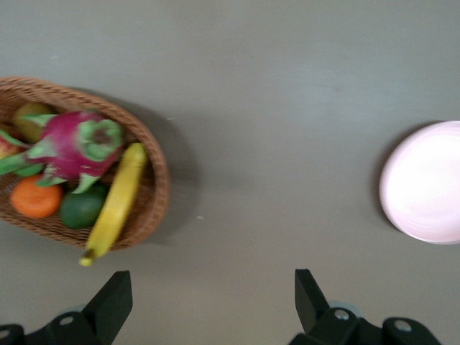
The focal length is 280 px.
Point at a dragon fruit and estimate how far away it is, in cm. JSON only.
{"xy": [80, 144], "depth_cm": 35.9}
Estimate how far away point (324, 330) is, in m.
0.094
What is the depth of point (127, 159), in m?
0.425
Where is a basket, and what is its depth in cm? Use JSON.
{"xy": [18, 90], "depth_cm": 40.2}
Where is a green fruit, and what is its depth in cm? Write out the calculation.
Position in the image: (80, 208)
Endpoints: (64, 196), (99, 212)
Apparent span = sqrt((99 - 64)^2 + (212 - 196)^2) = 38 px
Actual span ≈ 5.8 cm
Distance from the camera = focal length * actual span / apparent span = 280 * 5.8 / 38 = 42.7 cm
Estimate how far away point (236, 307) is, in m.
0.534
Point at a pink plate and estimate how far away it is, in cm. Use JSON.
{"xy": [420, 175], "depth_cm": 43.8}
